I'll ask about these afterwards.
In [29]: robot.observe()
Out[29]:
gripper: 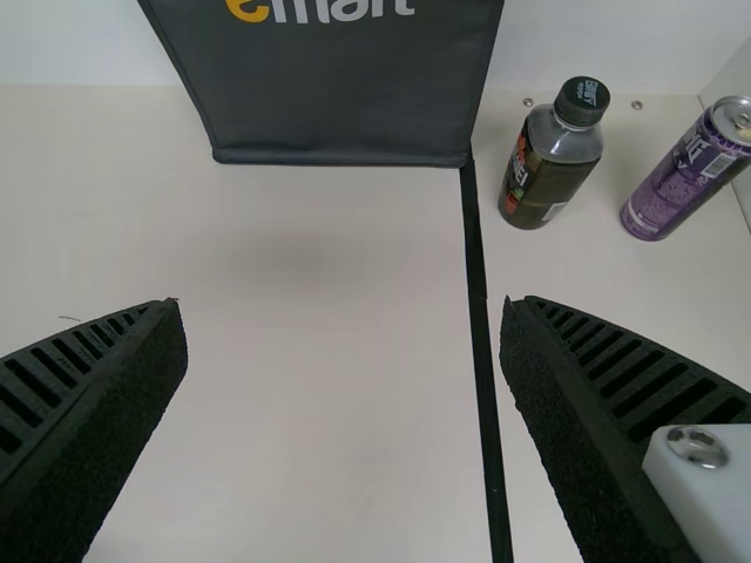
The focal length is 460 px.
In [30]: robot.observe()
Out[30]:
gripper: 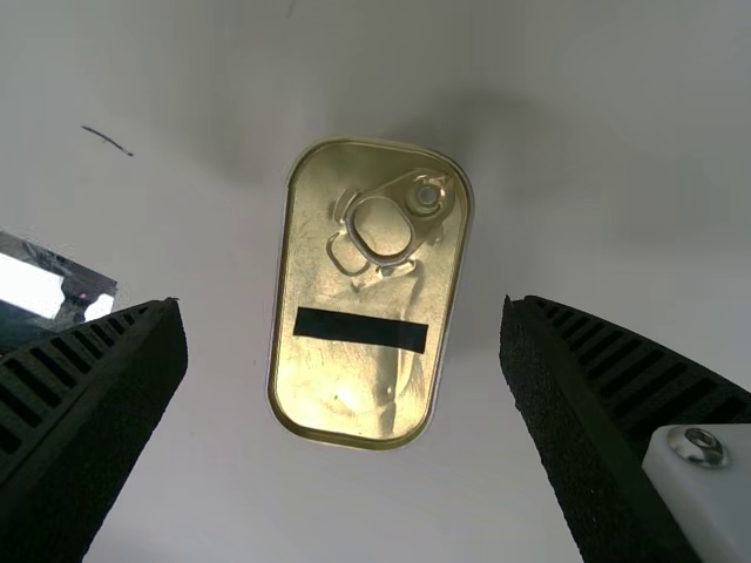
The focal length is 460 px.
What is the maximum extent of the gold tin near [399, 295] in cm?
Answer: 10.3 cm.
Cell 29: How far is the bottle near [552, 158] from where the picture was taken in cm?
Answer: 40.5 cm.
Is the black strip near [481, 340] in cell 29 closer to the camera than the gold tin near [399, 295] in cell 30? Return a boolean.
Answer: False
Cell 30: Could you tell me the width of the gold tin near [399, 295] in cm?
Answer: 5.9 cm.
